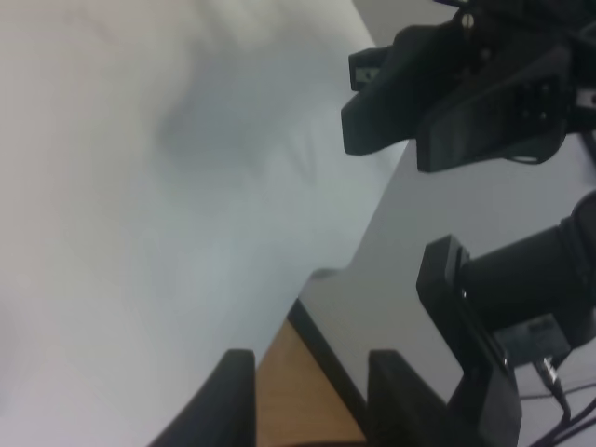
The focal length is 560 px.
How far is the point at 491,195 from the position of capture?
123.8cm

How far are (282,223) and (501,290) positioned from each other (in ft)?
0.668

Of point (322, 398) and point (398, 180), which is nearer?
point (398, 180)

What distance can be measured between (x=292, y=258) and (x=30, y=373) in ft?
0.590

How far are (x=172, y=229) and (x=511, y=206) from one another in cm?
109.8

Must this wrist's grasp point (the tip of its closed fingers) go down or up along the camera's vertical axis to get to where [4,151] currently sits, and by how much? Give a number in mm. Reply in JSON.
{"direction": "up", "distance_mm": 58}

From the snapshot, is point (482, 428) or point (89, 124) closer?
point (89, 124)

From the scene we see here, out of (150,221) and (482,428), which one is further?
(482,428)

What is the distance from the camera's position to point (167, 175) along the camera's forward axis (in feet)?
0.904

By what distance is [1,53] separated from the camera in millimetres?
220

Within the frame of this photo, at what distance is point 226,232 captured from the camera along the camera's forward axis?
29.8 cm

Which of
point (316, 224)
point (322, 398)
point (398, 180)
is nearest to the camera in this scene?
point (316, 224)

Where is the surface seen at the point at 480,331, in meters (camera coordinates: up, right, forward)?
(-0.084, 0.143, 0.458)

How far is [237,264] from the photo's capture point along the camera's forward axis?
0.967 feet

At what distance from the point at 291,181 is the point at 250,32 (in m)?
0.118

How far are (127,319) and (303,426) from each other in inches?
60.69

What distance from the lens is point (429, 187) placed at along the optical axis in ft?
4.185

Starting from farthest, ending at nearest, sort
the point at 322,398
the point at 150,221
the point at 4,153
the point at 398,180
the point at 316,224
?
the point at 322,398
the point at 398,180
the point at 316,224
the point at 150,221
the point at 4,153

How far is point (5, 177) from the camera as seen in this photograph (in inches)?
7.99

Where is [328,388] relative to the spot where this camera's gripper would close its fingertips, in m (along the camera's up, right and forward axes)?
(-0.494, 0.078, 1.713)

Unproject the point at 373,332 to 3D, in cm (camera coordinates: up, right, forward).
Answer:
(-29.1, 19.5, 155.5)

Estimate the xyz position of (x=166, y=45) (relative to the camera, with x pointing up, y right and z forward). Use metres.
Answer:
(0.101, -0.076, 0.315)

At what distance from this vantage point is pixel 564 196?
119.1cm

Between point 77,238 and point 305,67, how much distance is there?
301 mm

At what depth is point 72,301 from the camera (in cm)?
20.6

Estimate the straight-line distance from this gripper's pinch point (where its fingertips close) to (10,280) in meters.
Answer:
0.122

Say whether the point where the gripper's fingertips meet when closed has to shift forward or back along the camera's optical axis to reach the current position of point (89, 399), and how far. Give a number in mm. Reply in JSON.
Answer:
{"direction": "forward", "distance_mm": 74}
